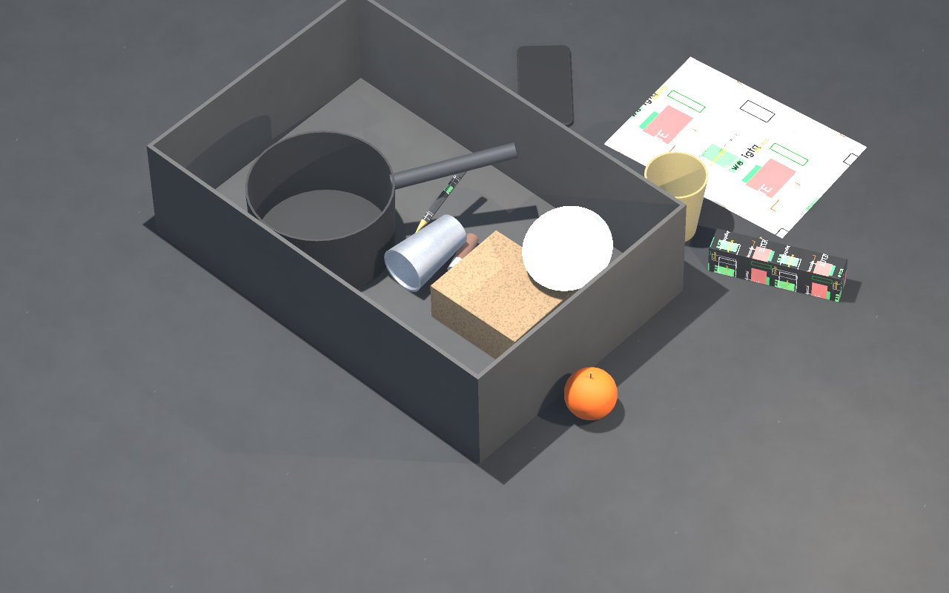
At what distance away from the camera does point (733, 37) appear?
5.34 metres

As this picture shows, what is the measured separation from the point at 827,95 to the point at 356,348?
2.698 ft

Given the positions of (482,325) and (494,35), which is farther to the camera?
(494,35)

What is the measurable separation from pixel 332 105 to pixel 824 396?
845 millimetres

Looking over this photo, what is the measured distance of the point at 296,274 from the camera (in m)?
4.89

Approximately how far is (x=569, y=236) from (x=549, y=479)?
1.152 ft

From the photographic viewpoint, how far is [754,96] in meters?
5.26

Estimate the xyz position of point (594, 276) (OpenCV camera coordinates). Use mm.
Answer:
(157, -27, 4932)

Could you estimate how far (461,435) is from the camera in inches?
190.12

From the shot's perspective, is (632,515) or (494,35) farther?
(494,35)

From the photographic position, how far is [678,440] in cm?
485.9

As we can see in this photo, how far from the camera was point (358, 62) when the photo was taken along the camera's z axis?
526.7 centimetres

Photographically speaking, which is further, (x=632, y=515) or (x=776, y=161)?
(x=776, y=161)

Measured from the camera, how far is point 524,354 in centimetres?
477.2

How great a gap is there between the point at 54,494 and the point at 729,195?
102.4 centimetres

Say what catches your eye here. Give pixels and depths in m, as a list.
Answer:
- box (777,264): 4.995 m

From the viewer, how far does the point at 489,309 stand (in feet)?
16.16

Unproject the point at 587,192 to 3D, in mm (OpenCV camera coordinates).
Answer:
(152, -140, 5043)
